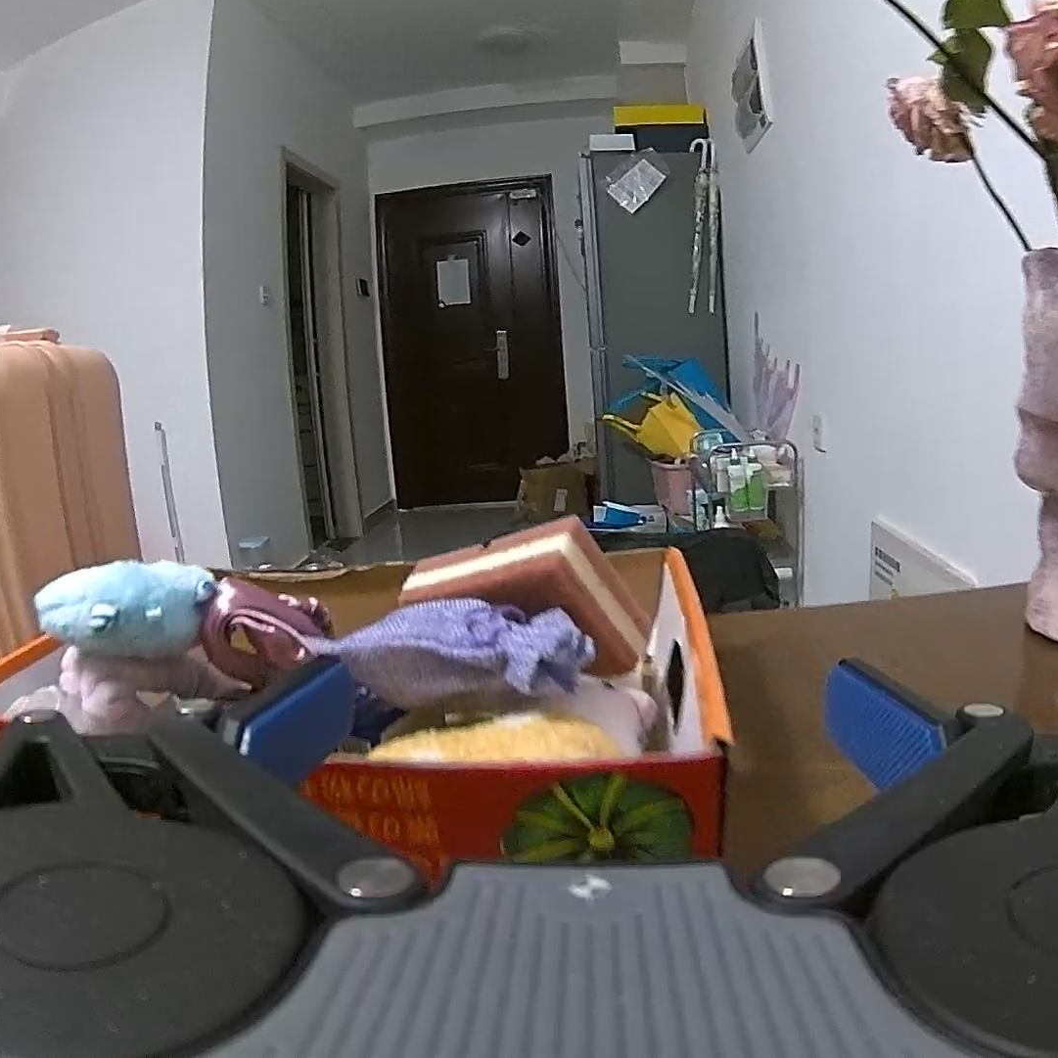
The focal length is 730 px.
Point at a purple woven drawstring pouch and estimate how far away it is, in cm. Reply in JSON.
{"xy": [462, 653], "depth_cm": 24.9}
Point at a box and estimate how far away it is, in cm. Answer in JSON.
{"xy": [440, 816], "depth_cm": 20.0}
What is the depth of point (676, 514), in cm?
257.3
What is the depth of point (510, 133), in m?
4.27
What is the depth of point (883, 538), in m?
1.29
